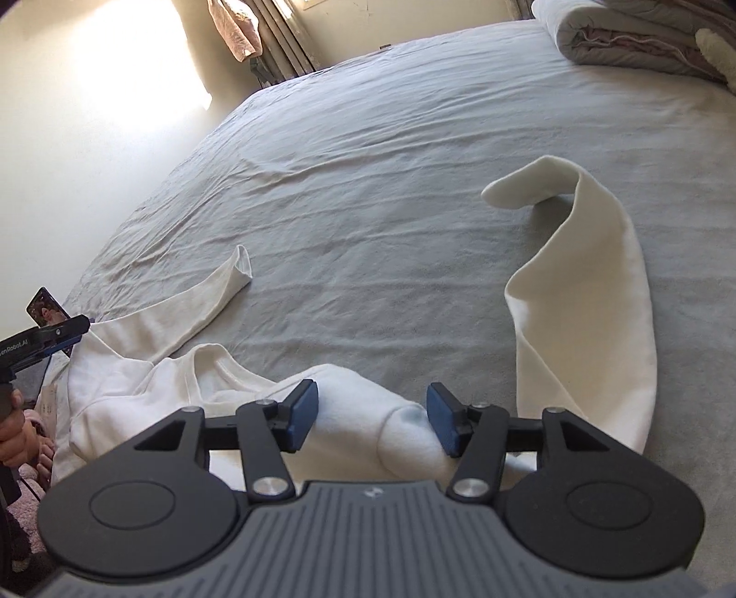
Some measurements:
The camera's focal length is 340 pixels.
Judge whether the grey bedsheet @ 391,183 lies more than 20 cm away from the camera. Yes.
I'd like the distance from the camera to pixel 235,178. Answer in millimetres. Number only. 635
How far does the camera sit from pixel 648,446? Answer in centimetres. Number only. 12.0
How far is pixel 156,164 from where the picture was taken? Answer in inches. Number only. 63.0
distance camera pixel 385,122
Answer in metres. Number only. 0.512
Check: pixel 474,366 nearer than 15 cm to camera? No.
